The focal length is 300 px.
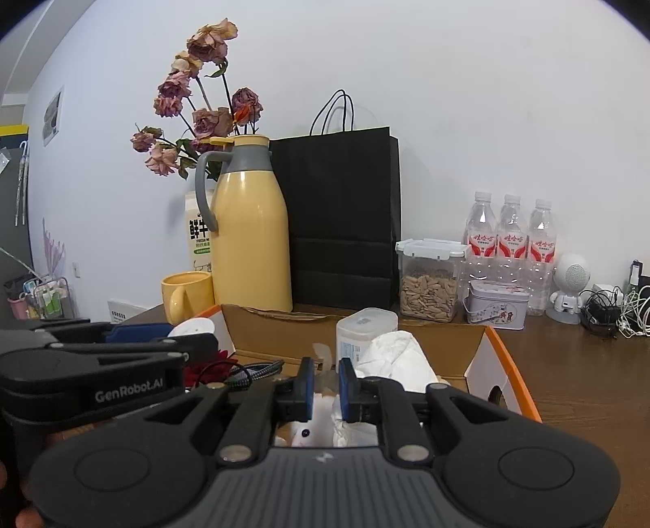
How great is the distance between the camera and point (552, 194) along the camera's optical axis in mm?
453

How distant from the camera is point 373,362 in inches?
7.56

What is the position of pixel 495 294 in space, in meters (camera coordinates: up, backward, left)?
(-0.001, -0.439, -0.275)

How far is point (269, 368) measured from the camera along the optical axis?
0.27 metres

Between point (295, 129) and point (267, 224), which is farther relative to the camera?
point (295, 129)

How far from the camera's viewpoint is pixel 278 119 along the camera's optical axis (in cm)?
61.6

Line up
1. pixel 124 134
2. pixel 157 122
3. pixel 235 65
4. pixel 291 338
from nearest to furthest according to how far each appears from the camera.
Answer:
pixel 291 338
pixel 235 65
pixel 157 122
pixel 124 134

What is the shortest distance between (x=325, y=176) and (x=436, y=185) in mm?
220

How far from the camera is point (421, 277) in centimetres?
47.9

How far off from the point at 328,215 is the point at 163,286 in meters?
0.32

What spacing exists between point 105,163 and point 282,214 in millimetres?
1013

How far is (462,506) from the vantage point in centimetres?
3.8

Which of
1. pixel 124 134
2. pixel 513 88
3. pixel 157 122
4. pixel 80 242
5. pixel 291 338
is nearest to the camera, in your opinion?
pixel 291 338

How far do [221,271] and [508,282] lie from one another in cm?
51.1

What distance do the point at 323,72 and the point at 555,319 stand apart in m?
0.71

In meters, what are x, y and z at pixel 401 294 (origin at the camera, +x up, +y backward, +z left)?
(-0.002, -0.511, -0.129)

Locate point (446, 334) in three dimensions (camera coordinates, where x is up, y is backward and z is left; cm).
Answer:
(-4.4, -30.6, -13.0)

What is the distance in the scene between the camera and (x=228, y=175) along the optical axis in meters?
0.44

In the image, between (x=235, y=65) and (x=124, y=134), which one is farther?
(x=124, y=134)

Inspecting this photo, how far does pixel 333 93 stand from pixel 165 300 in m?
0.54

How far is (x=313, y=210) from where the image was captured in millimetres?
547

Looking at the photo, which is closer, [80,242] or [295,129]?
[295,129]

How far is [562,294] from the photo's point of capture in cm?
46.2
